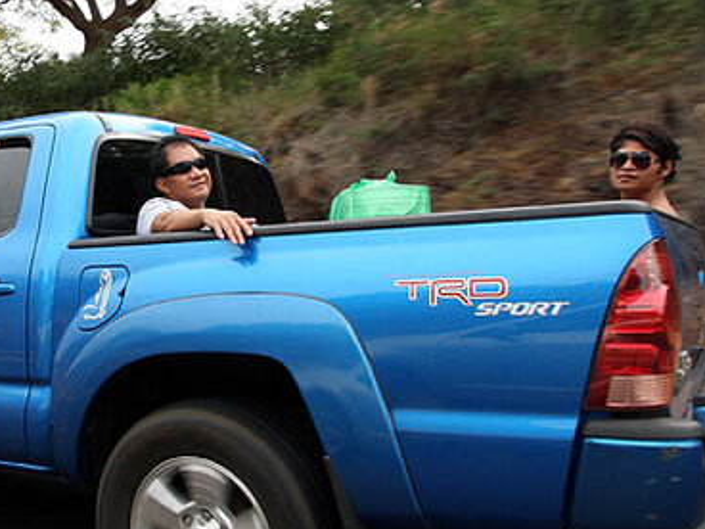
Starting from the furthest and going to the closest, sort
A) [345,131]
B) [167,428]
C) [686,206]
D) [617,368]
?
[345,131], [686,206], [167,428], [617,368]

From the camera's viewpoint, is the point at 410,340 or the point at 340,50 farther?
the point at 340,50

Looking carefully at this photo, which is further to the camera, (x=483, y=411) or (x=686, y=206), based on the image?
(x=686, y=206)

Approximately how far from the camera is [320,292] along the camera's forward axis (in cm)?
274

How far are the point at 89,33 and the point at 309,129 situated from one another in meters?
8.54

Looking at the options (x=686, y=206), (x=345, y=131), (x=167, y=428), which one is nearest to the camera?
(x=167, y=428)

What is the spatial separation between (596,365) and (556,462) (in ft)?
0.82

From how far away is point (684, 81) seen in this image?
31.4ft

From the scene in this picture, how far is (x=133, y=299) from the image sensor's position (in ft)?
10.2

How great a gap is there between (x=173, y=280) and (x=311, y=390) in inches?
23.7

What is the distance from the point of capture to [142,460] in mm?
2981

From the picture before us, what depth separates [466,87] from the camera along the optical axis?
424 inches

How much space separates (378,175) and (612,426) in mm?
8530

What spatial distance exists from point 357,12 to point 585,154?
12.3ft

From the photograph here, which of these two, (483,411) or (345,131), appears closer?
(483,411)

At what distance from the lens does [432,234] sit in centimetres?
263

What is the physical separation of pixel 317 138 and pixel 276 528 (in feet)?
29.9

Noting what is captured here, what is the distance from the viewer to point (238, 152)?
4.63 m

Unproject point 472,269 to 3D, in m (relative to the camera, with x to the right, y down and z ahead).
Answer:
(0.28, 0.01, 2.53)

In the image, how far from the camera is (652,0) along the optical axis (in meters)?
9.92

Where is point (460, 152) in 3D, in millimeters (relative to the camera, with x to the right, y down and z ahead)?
(1069, -1159, 10651)

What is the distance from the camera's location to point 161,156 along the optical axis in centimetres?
379

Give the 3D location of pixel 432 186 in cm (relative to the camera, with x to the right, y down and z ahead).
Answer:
(76, -78, 1033)
